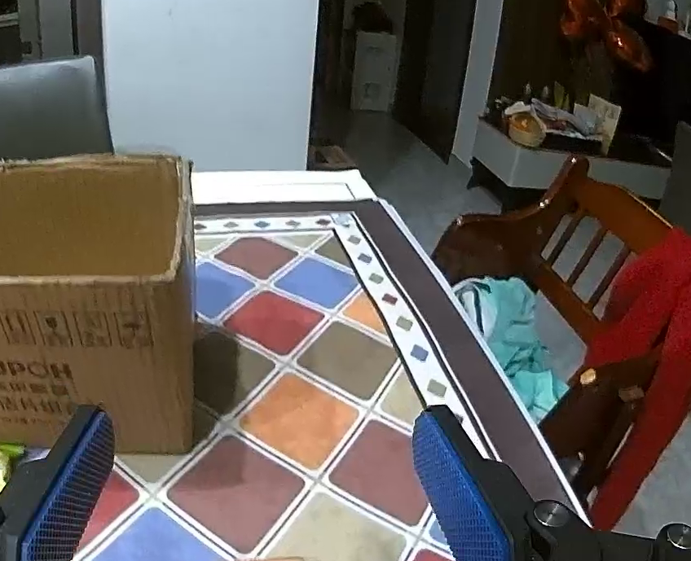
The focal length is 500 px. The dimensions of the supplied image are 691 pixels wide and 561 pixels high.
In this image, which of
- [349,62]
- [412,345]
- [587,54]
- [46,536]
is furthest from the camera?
[349,62]

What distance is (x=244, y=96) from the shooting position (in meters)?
1.346

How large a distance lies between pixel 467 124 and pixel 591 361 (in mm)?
2215

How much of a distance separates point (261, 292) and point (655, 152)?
288.7 centimetres

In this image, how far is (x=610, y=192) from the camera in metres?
0.676

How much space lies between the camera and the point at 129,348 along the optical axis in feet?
0.781

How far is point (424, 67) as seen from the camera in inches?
123.17

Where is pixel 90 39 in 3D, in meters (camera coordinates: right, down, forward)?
(-0.661, -0.657, 1.111)

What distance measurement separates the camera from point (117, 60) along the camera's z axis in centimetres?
117.0

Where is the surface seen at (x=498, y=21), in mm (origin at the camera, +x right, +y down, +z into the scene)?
(798, -1253, 2169)

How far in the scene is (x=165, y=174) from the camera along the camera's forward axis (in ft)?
1.094

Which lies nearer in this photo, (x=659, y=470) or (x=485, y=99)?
(x=659, y=470)

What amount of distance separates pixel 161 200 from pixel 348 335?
0.633 ft

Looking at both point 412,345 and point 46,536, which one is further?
point 412,345

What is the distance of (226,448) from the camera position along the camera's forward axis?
0.320 m

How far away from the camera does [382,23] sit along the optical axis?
3.311m

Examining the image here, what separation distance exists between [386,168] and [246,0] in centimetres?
158.1

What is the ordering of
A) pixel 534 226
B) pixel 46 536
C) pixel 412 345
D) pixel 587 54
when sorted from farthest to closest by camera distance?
pixel 587 54 → pixel 534 226 → pixel 412 345 → pixel 46 536

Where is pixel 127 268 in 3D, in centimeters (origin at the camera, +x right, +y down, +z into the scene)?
(-17.2, -1.0, 37.2)

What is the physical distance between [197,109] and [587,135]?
6.135 feet

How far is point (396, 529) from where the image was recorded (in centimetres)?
28.8

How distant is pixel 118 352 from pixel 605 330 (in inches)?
24.48

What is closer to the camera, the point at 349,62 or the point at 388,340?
the point at 388,340
